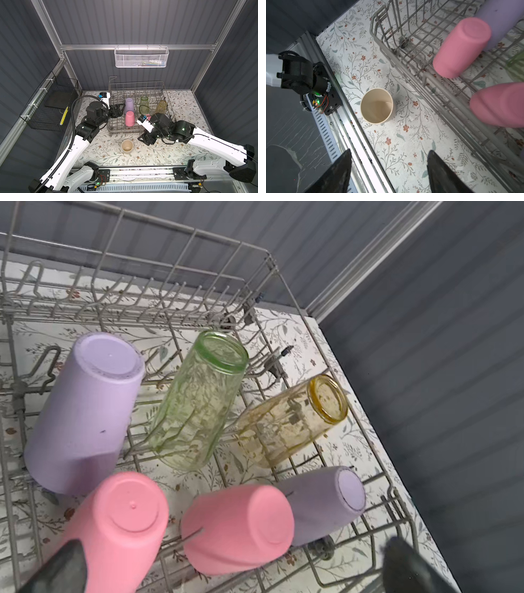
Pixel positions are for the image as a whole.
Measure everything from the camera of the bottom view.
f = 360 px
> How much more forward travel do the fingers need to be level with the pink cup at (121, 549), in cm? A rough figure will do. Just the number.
10
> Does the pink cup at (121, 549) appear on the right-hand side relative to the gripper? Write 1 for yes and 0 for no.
0
